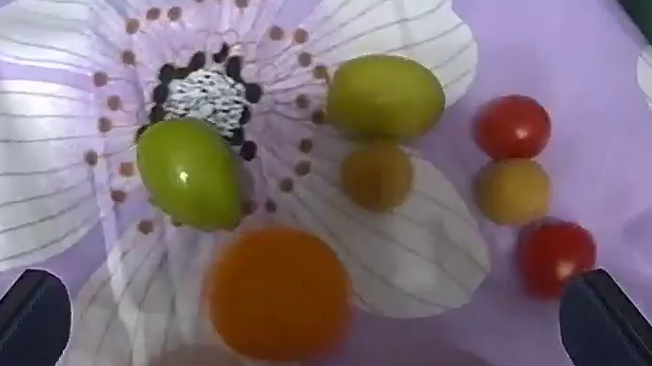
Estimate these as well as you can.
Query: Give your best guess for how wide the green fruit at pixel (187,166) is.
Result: 0.036 m
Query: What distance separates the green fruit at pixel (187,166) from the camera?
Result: 0.201 m
